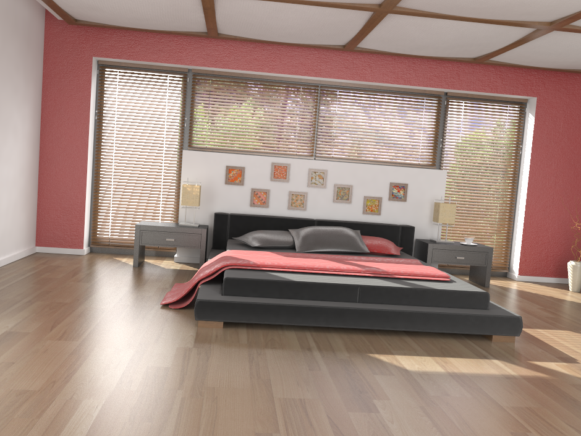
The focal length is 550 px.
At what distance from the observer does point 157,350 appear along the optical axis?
3005mm

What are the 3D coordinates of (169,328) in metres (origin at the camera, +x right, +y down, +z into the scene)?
(-0.77, 0.69, 3.45)

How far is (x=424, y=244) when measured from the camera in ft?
19.0

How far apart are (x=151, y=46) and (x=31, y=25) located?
1.15 m

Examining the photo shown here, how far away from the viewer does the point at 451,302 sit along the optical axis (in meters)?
3.81

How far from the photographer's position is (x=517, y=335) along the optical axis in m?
3.72

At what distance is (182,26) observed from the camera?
524cm

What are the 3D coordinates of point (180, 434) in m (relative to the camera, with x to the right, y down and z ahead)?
(-0.42, 0.82, 2.08)

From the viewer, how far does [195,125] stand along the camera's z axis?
6.11 m

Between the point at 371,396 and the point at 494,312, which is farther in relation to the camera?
the point at 494,312

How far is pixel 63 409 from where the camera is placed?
2212 millimetres

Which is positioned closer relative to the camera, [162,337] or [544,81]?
[162,337]

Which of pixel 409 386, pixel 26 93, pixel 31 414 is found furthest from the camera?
pixel 26 93

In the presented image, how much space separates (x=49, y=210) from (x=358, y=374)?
13.8 ft

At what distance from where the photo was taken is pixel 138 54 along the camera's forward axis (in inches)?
226

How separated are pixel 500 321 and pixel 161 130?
158 inches

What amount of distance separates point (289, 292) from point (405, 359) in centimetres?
89

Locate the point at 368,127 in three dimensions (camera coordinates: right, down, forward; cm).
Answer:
(89, -103, 627)

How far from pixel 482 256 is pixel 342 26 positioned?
2.77 meters

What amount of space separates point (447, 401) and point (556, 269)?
14.7 ft

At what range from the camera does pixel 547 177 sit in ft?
20.8

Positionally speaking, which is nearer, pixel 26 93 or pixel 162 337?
pixel 162 337

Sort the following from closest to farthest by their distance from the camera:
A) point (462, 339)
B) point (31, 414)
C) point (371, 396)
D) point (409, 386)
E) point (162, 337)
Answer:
point (31, 414) < point (371, 396) < point (409, 386) < point (162, 337) < point (462, 339)
